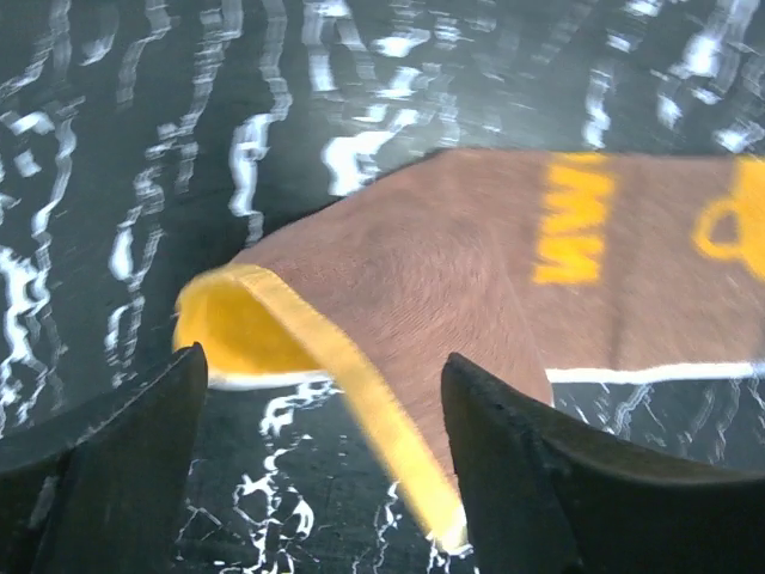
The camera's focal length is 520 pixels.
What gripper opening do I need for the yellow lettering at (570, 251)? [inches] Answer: 1.2 in.
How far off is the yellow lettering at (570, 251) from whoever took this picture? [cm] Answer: 28.5 cm.
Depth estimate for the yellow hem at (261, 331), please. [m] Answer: 0.282 m.
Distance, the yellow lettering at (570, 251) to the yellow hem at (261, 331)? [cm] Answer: 17.6 cm.
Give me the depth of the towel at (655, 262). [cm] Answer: 29.0 cm.
